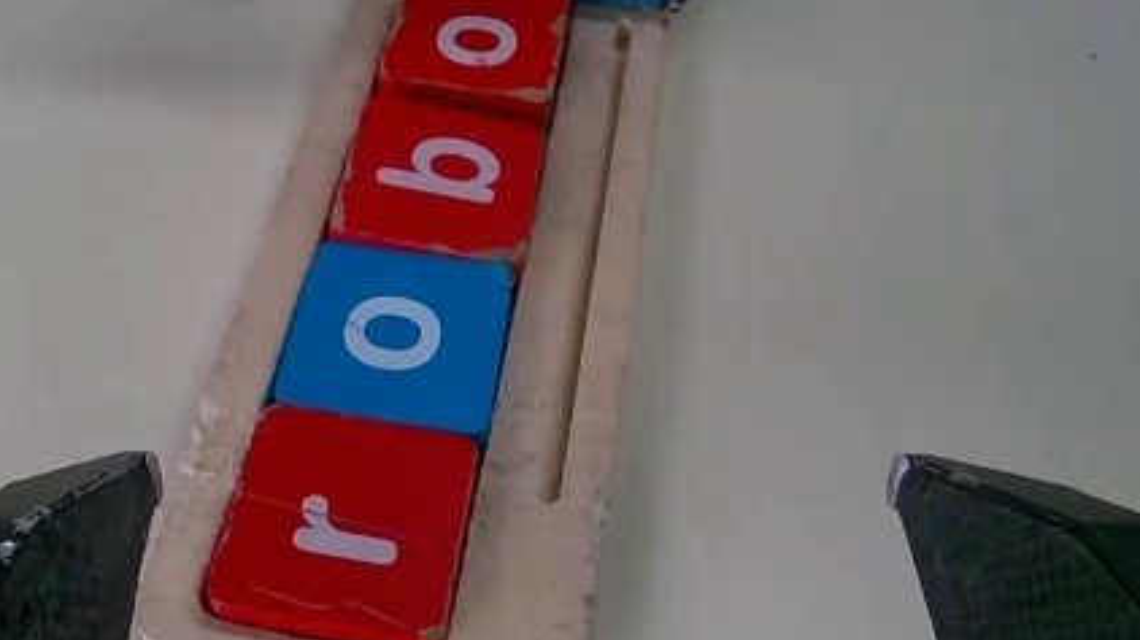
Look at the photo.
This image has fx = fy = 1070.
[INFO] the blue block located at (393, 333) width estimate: 31 mm
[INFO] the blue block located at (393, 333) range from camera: 160 mm
